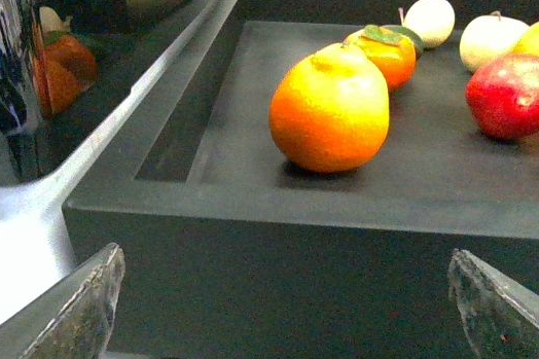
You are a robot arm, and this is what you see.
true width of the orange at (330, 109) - 3.7 in
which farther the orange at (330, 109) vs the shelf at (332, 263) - the orange
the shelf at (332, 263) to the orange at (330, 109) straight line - 4.9 in
